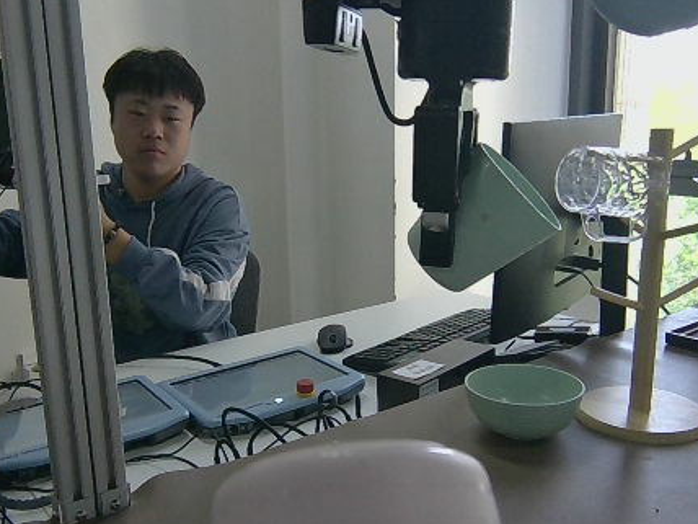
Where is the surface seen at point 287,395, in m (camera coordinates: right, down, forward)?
(-0.098, 0.215, 1.208)

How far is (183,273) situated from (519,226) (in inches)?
38.95

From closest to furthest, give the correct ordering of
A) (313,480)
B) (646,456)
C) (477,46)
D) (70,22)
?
(313,480)
(477,46)
(70,22)
(646,456)

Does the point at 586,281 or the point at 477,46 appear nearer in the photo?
the point at 477,46

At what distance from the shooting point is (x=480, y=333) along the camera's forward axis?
1487 mm

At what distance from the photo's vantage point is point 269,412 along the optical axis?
114.5 centimetres

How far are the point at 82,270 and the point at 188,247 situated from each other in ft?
2.955

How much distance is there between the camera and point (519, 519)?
69.3cm

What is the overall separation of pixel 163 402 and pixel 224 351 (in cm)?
32.3

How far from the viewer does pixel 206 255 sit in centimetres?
151.9

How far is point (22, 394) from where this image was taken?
1.260m

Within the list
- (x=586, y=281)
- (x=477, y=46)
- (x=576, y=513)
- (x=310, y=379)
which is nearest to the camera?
(x=477, y=46)

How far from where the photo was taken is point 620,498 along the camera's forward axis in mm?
728

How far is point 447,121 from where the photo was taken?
0.519m

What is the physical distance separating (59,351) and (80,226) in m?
0.112

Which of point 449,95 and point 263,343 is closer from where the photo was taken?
point 449,95

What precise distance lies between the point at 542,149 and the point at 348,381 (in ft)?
1.564

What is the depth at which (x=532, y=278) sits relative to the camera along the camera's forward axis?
1.190 meters

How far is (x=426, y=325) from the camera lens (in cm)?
167.7

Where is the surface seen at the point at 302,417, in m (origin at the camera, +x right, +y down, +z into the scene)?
(-0.072, 0.241, 1.169)

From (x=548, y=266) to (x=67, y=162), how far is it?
2.690ft

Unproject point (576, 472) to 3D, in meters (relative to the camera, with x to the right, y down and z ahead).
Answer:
(0.235, 0.217, 0.782)

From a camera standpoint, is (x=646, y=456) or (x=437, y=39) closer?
(x=437, y=39)
